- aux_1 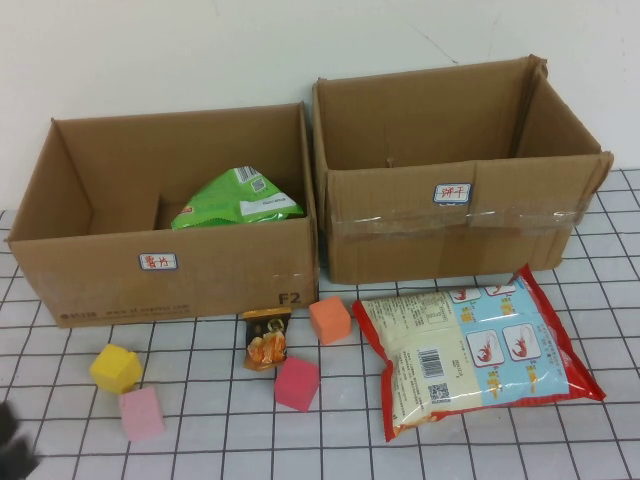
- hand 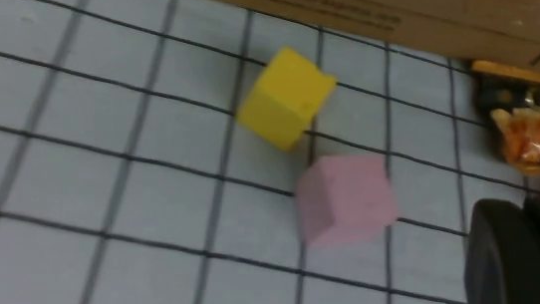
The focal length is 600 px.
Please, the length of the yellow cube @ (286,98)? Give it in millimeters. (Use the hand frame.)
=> 50
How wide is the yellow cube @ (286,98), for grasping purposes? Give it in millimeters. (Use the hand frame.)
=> 36
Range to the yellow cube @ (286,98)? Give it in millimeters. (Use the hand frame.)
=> 314
